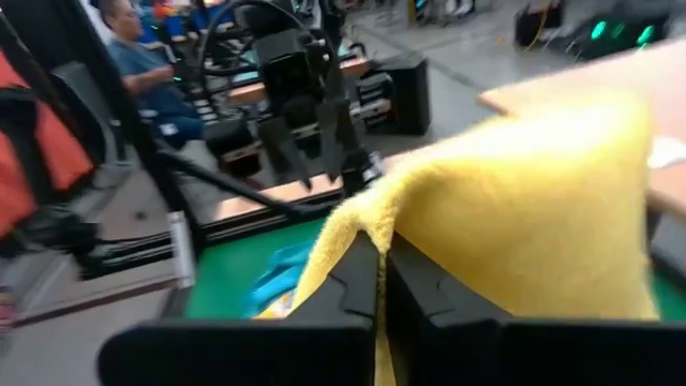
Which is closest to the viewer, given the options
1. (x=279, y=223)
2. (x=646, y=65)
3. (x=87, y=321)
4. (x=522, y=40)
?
(x=279, y=223)

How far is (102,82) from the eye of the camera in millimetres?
568

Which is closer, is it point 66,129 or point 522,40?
point 66,129

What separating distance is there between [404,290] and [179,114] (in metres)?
2.566

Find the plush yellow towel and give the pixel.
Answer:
[526,214]

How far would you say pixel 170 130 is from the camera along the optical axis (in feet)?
7.763

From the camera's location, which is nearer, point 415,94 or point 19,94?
point 19,94

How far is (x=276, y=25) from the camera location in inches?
14.23

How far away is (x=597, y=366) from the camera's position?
0.035 meters

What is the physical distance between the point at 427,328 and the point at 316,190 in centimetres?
78.9

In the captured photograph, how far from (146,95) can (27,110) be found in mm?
1783

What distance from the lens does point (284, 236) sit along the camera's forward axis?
2.432 feet

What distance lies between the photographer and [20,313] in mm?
2094

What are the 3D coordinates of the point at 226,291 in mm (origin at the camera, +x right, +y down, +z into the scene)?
(-212, 183, 640)

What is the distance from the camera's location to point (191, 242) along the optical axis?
0.734 m

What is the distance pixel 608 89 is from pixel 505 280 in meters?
1.061

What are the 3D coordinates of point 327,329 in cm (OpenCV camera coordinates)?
(-0.1, 1.4, 3.5)

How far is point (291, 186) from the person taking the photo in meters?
0.906
